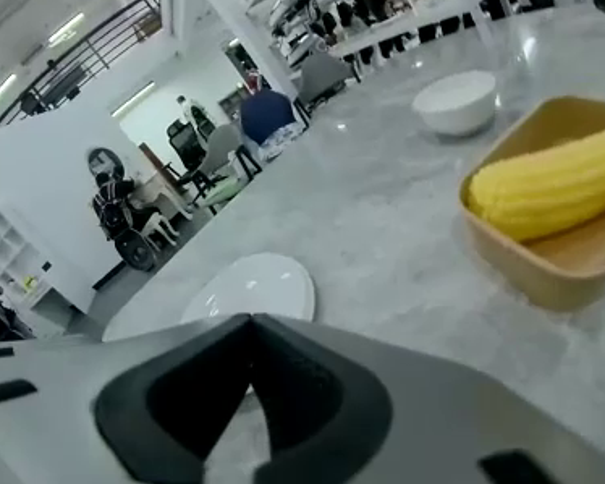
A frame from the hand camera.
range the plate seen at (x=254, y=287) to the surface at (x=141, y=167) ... 308 centimetres
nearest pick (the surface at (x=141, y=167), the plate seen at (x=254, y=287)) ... The plate seen at (x=254, y=287)
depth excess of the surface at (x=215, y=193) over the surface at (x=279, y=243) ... 121 centimetres
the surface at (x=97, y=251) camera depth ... 251 centimetres
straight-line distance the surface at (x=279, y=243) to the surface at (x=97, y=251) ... 340 centimetres
